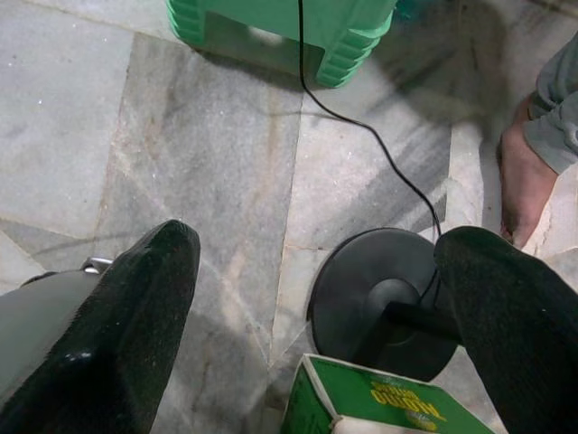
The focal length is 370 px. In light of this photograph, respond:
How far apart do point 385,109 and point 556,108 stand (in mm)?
305

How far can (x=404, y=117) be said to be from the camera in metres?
0.726

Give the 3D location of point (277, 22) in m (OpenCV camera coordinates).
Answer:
(-0.020, -0.289, 0.534)

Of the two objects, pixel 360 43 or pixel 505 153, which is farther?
pixel 505 153

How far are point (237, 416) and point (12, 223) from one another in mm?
491

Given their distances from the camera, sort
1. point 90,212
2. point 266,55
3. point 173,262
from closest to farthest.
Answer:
point 173,262 < point 90,212 < point 266,55

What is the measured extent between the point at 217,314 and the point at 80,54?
1.648 feet

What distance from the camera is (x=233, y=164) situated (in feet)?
2.141

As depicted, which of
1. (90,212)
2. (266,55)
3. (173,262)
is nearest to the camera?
(173,262)

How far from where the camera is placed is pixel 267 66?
26.47 inches

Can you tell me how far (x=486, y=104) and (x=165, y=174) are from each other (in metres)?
0.666

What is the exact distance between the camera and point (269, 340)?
2.135 feet

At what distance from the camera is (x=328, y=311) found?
0.651 metres

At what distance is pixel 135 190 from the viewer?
2.031ft

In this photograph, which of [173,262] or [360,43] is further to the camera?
[360,43]

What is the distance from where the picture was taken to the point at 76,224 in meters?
0.598

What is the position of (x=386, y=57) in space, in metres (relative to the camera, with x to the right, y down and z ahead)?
(0.189, -0.320, 0.723)

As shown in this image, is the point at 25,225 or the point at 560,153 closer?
the point at 25,225

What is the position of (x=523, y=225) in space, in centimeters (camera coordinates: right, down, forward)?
(45.7, 1.5, 71.6)

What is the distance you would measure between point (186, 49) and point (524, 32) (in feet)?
2.375

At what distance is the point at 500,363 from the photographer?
0.074 metres

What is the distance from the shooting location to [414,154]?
2.388ft

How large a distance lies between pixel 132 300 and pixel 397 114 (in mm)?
737
